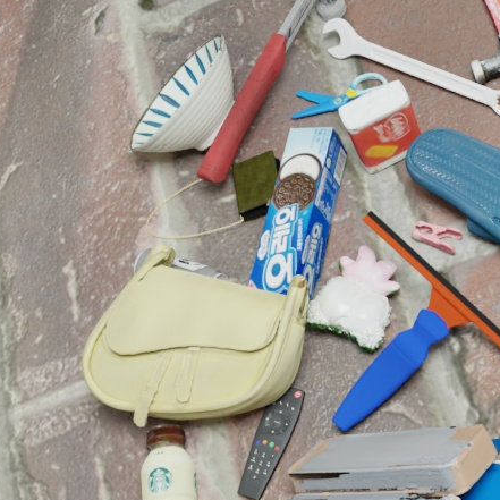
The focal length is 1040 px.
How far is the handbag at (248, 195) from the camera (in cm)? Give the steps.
Edge pixels: (145, 225), (278, 172)
Physical size ≈ 17.1 cm
Size in pixels = √((278 − 145)² + (225 − 172)²) = 143 px
Depth = focal length × physical size ÷ size in pixels = 1040 × 17.1 ÷ 143 = 124.4 cm
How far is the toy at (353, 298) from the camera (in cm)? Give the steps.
Edge pixels: (367, 246), (330, 331)
Physical size ≈ 10.0 cm
Size in pixels = √((367 − 330)² + (331 − 246)²) = 93 px
Depth = focal length × physical size ÷ size in pixels = 1040 × 10.0 ÷ 93 = 111.8 cm
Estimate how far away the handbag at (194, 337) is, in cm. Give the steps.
Edge pixels: (88, 337), (305, 335)
Physical size ≈ 22.7 cm
Size in pixels = √((305 − 88)² + (337 − 335)²) = 217 px
Depth = focal length × physical size ÷ size in pixels = 1040 × 22.7 ÷ 217 = 108.8 cm
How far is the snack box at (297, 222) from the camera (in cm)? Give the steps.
Edge pixels: (325, 126), (281, 294)
Physical size ≈ 19.6 cm
Size in pixels = √((325 − 281)² + (294 − 126)²) = 174 px
Depth = focal length × physical size ÷ size in pixels = 1040 × 19.6 ÷ 174 = 117.1 cm
